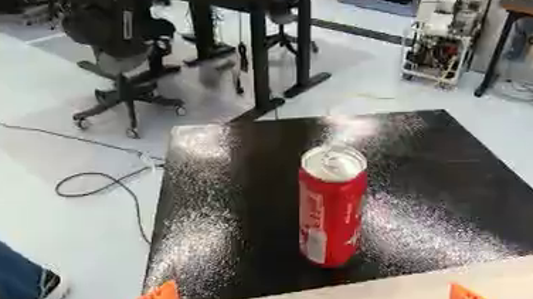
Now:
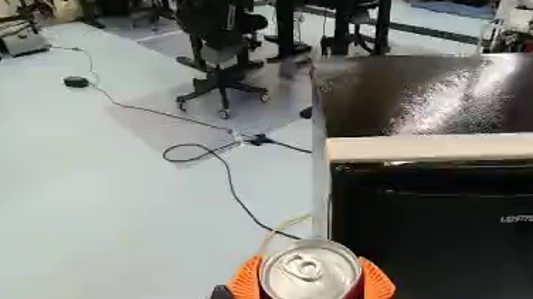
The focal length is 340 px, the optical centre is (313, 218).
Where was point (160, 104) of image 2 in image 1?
[55, 122]
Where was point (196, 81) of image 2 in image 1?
[98, 93]
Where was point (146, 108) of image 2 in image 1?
[37, 128]
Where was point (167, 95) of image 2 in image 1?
[64, 111]
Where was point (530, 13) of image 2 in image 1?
[448, 17]
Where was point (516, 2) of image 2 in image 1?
[435, 5]
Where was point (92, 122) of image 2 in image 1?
out of view
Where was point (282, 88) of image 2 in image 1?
[203, 98]
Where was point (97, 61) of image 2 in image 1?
out of view
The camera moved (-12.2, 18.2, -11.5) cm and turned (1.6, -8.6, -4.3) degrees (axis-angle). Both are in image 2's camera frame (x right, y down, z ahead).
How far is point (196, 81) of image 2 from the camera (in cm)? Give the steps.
Same point in image 1: (98, 93)
Lens distortion: small
Without the rotation = (98, 93) rotated by (-1.6, 8.6, 4.3) degrees = (174, 100)
Shift in x = 174 - 196 = -22 px
Pixels from centre = 174 - 313 = -139 px
Depth = (focal length × move right - pixels from centre × move ahead) / shift = (340 × (-12.2) - (-139) × (-11.5)) / (-22) = (-4148 - 1598.5) / (-22) = -5746.5 / (-22) = 261.2 cm
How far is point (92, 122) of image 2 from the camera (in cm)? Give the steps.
Same point in image 1: out of view, so can't triangulate
Estimated depth ≈ 223.6 cm
